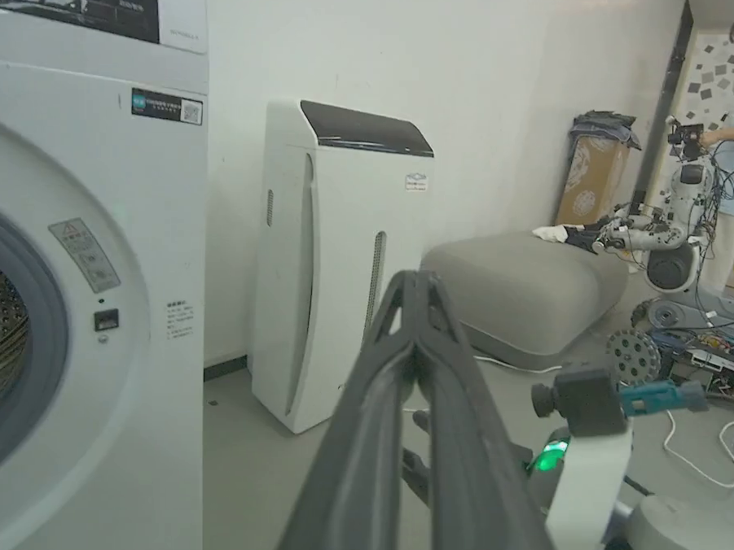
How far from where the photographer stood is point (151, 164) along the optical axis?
16.17 inches

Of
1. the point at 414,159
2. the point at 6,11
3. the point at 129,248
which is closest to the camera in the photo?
the point at 6,11

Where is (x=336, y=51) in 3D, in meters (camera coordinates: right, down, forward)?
(-0.085, -0.595, 1.045)

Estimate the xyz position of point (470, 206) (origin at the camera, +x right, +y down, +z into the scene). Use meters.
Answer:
(0.434, -0.291, 1.636)

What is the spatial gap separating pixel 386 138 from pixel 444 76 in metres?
0.59

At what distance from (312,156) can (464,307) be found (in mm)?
820

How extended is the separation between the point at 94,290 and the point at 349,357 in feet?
2.00

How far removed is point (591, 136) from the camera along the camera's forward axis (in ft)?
6.75

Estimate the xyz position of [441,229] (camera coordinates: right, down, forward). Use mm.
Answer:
(296, -183, 1560)

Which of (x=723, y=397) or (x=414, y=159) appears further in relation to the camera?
(x=723, y=397)

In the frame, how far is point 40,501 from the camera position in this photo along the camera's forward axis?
467 mm

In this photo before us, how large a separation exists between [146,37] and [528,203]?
1885 mm

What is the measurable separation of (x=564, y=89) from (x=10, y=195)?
6.908 feet

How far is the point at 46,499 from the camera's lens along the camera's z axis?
0.47m

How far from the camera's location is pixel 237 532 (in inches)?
29.68

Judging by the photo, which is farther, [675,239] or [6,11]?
[675,239]

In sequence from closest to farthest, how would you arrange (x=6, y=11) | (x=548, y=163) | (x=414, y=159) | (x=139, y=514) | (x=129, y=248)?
(x=6, y=11), (x=129, y=248), (x=139, y=514), (x=414, y=159), (x=548, y=163)

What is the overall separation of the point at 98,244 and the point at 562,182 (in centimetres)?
225.3

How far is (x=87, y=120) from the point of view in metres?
0.37

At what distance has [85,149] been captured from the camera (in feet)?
1.24

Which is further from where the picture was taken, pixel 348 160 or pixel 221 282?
pixel 221 282

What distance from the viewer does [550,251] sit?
1.49 m

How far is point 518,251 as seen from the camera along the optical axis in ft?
4.81
